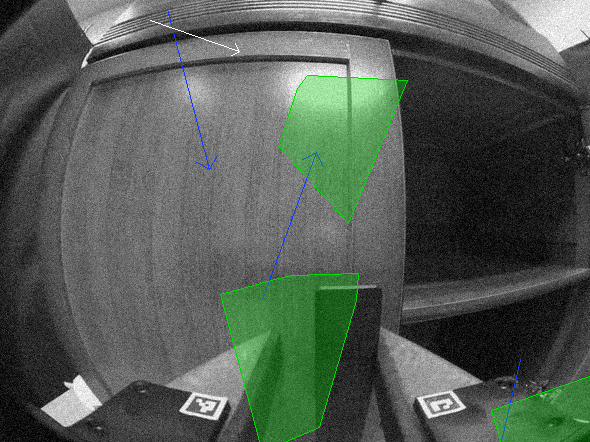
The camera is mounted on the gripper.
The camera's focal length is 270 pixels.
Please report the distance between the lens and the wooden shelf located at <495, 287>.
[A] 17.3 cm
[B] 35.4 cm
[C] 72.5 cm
A
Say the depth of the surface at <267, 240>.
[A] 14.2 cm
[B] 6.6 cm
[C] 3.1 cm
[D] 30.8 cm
A
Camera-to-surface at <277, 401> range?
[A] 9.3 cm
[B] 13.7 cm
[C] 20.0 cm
B
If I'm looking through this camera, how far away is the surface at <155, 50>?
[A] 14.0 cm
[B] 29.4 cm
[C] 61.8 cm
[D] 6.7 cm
A
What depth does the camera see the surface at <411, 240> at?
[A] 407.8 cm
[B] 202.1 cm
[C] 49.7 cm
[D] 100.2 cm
C
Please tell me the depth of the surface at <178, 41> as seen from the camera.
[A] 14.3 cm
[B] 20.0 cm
A
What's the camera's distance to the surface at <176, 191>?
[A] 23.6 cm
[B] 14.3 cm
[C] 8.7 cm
B
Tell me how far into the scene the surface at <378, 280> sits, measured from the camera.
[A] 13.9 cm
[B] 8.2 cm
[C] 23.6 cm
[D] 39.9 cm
A
